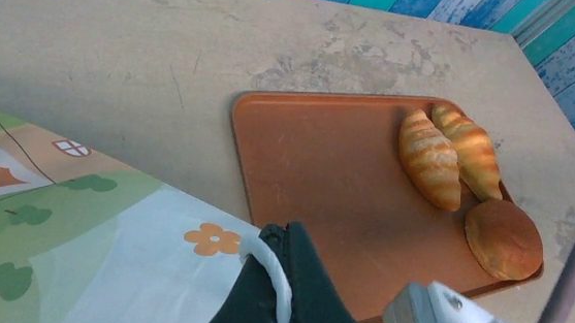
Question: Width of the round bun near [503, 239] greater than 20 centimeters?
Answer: No

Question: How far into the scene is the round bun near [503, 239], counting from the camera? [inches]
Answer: Its depth is about 18.1 inches.

